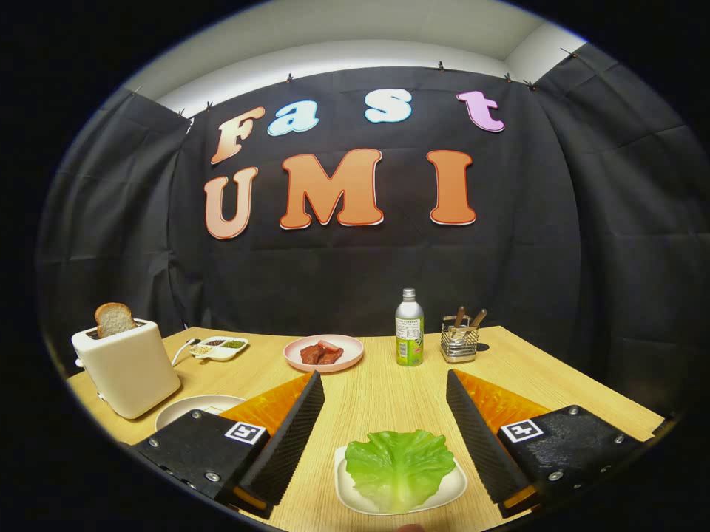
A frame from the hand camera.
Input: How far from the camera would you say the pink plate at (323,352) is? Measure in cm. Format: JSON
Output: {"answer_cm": 56.1}
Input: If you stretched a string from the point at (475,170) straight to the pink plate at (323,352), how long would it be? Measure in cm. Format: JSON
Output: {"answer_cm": 82.7}
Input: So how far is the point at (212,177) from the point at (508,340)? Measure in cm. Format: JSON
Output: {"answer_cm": 140.4}
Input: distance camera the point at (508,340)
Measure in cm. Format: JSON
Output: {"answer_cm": 56.1}
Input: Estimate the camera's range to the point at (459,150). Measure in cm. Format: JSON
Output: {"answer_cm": 72.2}
